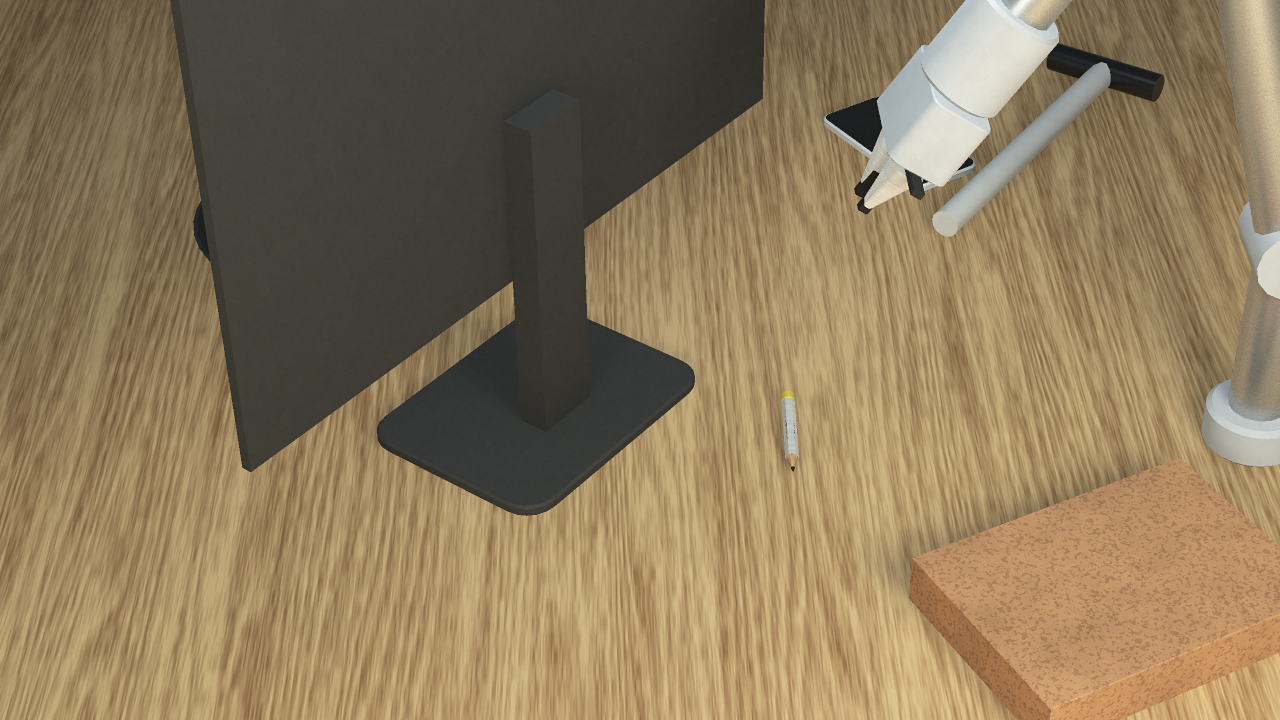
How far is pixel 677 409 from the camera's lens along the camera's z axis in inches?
71.38

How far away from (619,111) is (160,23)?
759 mm

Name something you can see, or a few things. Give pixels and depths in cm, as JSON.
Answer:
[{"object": "pencil", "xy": [790, 428], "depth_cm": 177.7}]

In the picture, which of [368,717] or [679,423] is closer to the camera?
[368,717]

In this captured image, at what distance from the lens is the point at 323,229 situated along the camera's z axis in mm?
1509

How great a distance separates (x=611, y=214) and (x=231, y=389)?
603mm

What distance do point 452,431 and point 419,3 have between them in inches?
15.68

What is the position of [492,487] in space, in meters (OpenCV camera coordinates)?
(-0.110, 0.096, 1.725)

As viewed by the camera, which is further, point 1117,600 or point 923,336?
point 923,336

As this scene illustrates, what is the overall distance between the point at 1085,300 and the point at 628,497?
1.486ft

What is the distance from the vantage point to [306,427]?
157.2 centimetres

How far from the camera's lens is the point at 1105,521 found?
1.639m

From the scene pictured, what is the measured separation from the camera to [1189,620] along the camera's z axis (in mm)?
1557

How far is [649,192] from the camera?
206.3 centimetres

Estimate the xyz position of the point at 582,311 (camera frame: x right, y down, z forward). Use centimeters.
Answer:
(-4.4, -3.7, 175.6)

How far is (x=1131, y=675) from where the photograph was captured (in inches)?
59.74

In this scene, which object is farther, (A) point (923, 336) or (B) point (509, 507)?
(A) point (923, 336)

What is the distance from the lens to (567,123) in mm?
1647
